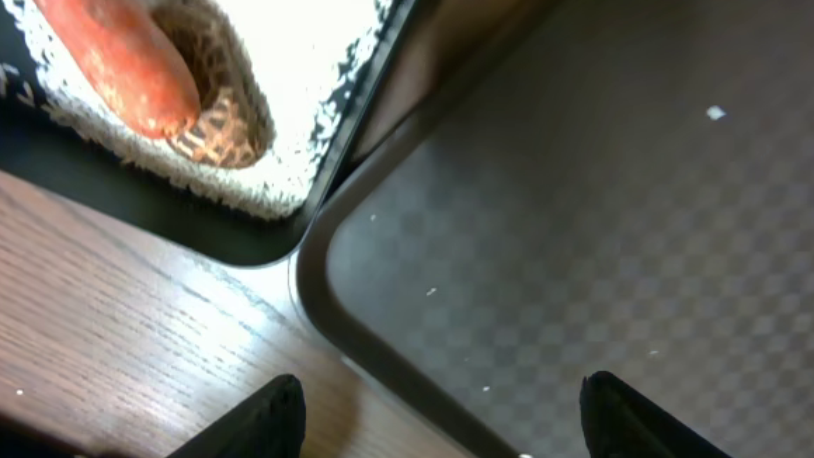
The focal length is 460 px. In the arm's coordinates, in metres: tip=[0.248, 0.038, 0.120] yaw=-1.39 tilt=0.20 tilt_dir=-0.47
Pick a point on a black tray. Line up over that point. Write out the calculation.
Black tray: pixel (39, 151)
Spot straight below the gripper: (409, 225)
Error right in the picture ~ -0.143 m
Error up in the picture ~ 0.039 m
Picture right, in the arm's axes = (cos(yaw), sin(yaw)) = (cos(-1.39), sin(-1.39)) = (0.180, -0.984)
Picture up, in the arm's axes = (-sin(yaw), cos(yaw)) = (0.984, 0.180)
Move = error right * picture right + error up * picture up = -0.143 * (0.180, -0.984) + 0.039 * (0.984, 0.180) = (0.013, 0.148) m
Target = tip + move = (0.248, 0.038) + (0.013, 0.148) = (0.261, 0.186) m
Length of the move = sqrt(0.013**2 + 0.148**2) = 0.149 m
Lined up to begin with (within 0.02 m)? 0.149 >= 0.02, so no
